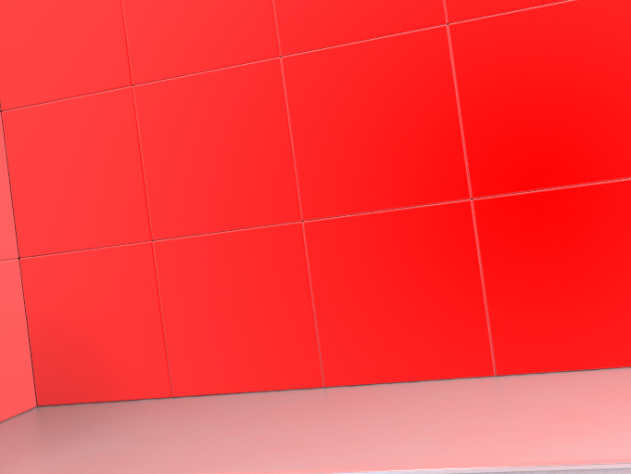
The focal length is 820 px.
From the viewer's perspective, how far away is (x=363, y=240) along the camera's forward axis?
242cm

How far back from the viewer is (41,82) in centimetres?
267

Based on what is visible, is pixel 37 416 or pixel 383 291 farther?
pixel 37 416

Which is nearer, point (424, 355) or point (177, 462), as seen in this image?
point (177, 462)

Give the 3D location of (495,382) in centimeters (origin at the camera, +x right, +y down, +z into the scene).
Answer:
(49, 39, 227)

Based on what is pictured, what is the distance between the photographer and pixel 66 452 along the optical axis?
2.08m

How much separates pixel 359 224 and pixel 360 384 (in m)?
0.47

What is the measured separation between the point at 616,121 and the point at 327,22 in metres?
0.85

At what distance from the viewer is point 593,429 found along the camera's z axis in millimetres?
1738

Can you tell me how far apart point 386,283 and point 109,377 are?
97cm

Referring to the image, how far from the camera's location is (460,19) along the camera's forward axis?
2312mm

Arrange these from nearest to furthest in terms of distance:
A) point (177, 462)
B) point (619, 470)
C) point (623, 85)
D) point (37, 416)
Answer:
point (619, 470) → point (177, 462) → point (623, 85) → point (37, 416)

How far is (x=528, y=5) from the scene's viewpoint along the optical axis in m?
2.26

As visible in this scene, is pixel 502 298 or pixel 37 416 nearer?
pixel 502 298

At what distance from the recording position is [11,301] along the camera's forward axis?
266cm

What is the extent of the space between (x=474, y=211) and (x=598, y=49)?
0.54 metres

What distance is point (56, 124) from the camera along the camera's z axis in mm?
2662

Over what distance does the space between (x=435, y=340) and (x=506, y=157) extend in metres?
0.56

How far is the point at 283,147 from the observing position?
2.47 meters

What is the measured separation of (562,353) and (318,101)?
99 cm

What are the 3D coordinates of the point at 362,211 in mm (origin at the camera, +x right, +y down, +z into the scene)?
(138, -77, 2415)

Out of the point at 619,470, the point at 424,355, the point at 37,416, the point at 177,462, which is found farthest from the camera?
the point at 37,416

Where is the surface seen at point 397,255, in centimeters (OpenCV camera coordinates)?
(24, 5, 239)
